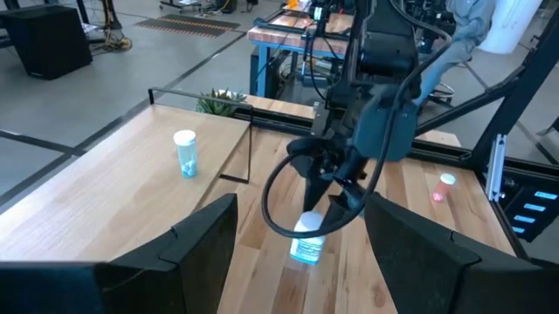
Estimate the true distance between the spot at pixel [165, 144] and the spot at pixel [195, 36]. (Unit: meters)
4.09
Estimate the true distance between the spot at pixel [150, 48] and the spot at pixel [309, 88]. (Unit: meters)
2.19
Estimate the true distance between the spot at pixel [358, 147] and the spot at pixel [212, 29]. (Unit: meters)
4.65
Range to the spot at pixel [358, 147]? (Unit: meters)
0.31
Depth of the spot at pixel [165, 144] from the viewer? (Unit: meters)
0.44
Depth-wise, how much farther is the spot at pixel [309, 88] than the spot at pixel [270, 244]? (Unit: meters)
2.08
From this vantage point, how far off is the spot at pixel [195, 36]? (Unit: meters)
3.99
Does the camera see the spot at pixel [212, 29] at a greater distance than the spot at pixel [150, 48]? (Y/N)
Y
